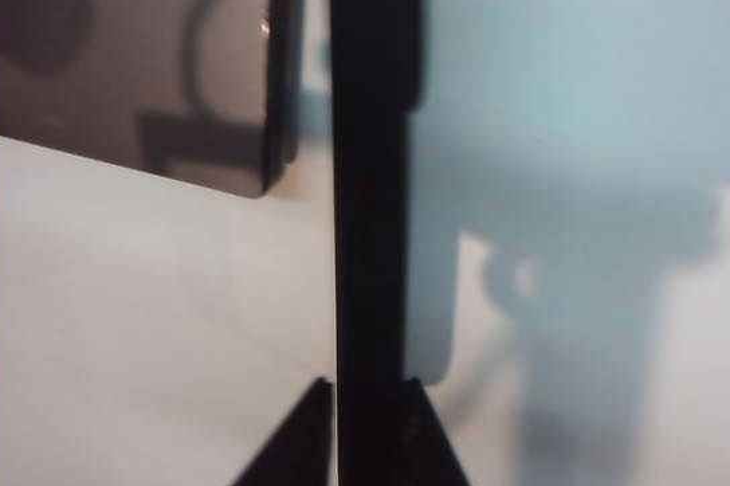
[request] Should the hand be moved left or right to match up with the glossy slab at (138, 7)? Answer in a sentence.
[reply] The glossy slab at (138, 7) lies to the gripper's left.
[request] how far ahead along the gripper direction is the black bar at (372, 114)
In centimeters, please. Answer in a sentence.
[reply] The forward offset of the black bar at (372, 114) from the gripper's fingertips along the tool axis is 8.0 centimeters.
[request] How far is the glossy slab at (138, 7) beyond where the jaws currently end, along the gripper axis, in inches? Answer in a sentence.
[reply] The approach-axis offset between the TCP and the glossy slab at (138, 7) is 3.0 inches.
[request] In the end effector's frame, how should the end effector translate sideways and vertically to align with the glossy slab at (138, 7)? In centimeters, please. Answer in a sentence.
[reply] The alignment correction needed for the glossy slab at (138, 7) in the end effector's frame is 5.9 centimeters to the left and 3.9 centimeters up.
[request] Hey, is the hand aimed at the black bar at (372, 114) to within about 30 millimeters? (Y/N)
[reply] Y.
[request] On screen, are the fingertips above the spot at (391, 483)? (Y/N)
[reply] Y.
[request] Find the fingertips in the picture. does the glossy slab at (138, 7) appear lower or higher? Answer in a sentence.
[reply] The glossy slab at (138, 7) is higher in the picture.
